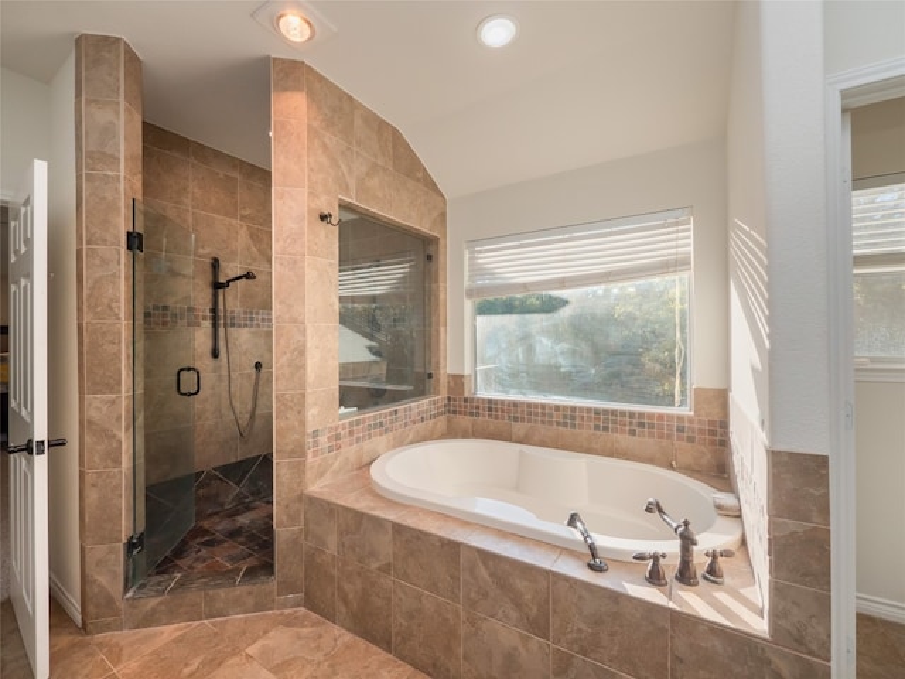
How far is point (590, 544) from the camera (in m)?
1.277
